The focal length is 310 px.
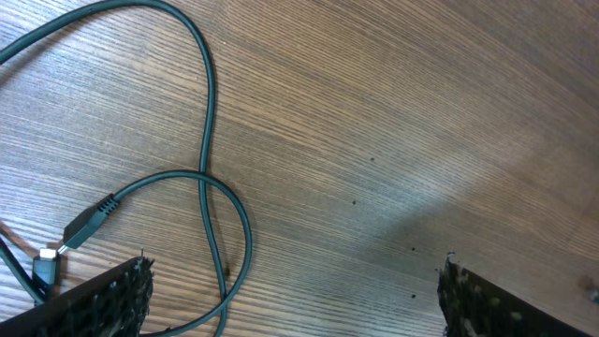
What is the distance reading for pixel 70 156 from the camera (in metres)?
0.212

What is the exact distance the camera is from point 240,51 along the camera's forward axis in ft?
0.735

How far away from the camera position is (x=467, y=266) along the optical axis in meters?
0.323

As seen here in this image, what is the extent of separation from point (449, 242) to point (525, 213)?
3.85 inches

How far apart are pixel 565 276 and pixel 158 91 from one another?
1.594 ft

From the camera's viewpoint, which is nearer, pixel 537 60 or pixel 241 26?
pixel 241 26

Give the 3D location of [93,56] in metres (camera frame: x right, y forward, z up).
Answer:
(-0.139, 0.202, 0.076)

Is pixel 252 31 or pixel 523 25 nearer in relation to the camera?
pixel 252 31

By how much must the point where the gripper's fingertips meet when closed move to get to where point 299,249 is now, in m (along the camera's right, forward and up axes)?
(0.001, 0.175, -0.037)

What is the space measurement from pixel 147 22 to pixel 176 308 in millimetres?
223

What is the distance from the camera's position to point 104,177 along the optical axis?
0.720ft

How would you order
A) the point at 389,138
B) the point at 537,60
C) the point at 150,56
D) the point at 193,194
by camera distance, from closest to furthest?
the point at 150,56
the point at 193,194
the point at 389,138
the point at 537,60

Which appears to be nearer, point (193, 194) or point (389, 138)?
point (193, 194)

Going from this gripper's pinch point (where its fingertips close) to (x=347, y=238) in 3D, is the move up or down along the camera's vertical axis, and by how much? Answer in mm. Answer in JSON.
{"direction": "down", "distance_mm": 29}

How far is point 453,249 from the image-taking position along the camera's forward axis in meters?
0.313

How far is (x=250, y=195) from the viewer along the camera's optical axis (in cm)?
24.9

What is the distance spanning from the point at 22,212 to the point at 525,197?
0.451 m

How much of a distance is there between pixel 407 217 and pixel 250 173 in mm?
156

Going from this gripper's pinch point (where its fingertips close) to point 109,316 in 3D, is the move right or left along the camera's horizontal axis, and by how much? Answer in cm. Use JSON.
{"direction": "left", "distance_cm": 4.7}

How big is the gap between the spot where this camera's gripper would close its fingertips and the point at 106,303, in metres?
0.051

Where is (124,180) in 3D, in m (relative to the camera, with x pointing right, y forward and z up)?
(-0.130, 0.223, -0.008)

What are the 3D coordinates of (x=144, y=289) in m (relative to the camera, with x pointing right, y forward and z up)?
(-0.047, 0.091, -0.036)

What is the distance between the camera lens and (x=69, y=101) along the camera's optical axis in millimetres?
205

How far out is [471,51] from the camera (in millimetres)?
271

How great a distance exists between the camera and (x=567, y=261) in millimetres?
360

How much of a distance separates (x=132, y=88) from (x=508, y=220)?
0.377 m

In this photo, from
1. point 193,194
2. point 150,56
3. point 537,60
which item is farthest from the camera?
point 537,60
